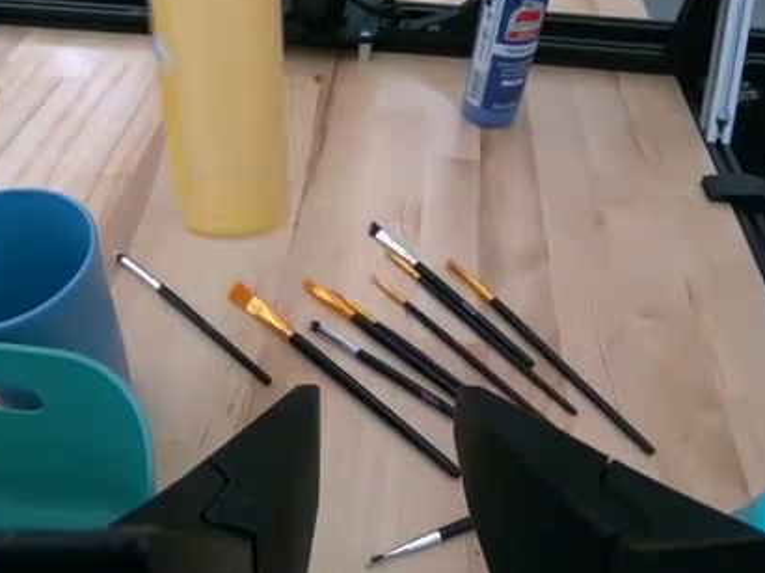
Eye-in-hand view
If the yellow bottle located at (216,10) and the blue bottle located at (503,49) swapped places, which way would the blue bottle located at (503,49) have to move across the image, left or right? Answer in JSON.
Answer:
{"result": "left"}
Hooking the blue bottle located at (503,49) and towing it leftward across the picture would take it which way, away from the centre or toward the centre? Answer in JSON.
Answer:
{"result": "toward the centre"}
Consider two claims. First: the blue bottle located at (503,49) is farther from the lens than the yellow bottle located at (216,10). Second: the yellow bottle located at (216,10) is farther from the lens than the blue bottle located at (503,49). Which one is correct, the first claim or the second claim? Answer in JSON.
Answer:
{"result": "the first claim"}
